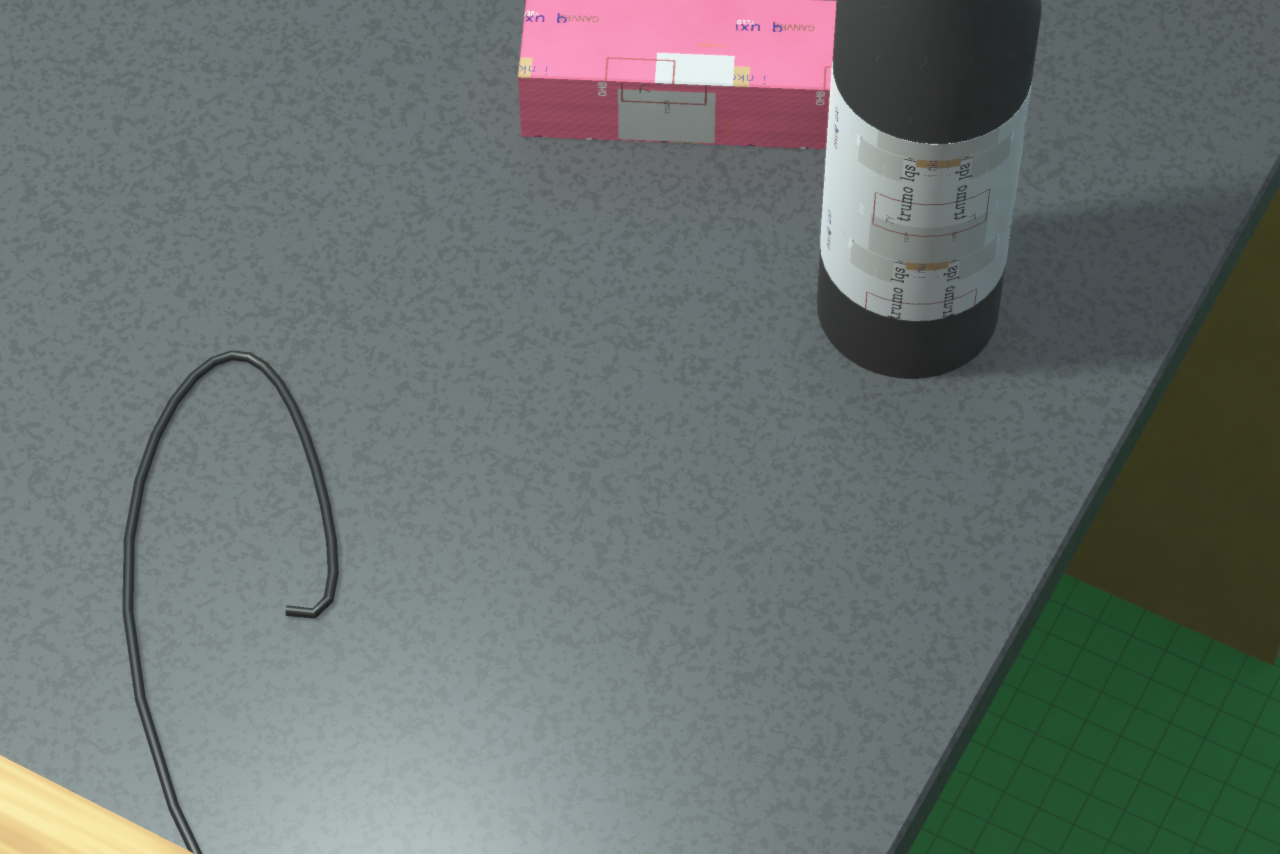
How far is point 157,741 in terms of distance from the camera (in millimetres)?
1245

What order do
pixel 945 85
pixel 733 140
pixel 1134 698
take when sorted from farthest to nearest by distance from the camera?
pixel 1134 698, pixel 733 140, pixel 945 85

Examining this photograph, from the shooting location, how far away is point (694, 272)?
137.7cm

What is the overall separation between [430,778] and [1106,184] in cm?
40.1

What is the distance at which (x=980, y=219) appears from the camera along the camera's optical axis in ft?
4.162

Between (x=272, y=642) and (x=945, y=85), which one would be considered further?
(x=272, y=642)

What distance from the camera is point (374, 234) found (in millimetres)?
1389

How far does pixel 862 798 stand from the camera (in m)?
1.234

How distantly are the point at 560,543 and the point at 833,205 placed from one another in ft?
0.564

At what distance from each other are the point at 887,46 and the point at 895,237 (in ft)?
0.337

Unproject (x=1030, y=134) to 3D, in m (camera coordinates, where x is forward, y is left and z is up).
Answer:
(1.419, -0.169, 0.127)

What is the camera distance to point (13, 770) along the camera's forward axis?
27.65 inches

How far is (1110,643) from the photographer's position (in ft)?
7.657

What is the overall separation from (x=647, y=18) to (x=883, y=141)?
0.682 ft

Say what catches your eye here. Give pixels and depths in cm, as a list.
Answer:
- box [678, 71]: 138.7 cm

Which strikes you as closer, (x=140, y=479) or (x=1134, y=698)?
(x=140, y=479)

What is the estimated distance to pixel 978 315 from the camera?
1.326m

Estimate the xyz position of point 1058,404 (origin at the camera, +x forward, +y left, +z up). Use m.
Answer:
(1.337, -0.171, 0.009)
